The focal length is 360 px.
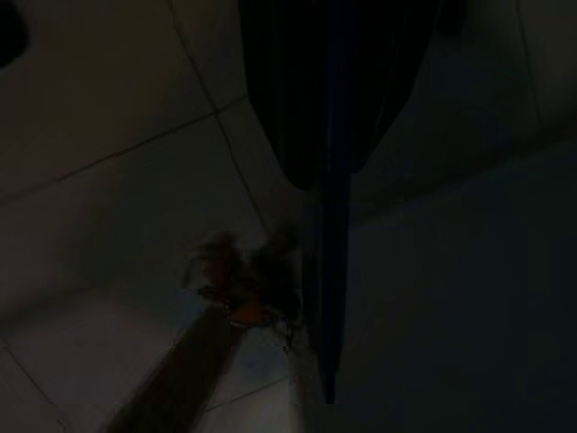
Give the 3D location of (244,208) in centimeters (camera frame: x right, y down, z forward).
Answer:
(-8.4, -2.7, 68.1)

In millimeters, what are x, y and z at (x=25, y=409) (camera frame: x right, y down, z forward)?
(-596, 421, 802)

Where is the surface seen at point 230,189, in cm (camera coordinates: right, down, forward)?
(-10.9, -6.2, 67.1)

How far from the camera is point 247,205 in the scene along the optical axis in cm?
67.9

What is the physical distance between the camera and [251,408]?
79.7cm

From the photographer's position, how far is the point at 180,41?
600 millimetres

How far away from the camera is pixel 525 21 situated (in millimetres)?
644

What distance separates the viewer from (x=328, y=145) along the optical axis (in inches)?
2.74

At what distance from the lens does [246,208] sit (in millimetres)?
681

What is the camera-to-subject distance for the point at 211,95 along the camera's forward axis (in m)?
0.624

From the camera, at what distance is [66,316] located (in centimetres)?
77.2

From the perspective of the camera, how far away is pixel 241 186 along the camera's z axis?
0.670 meters
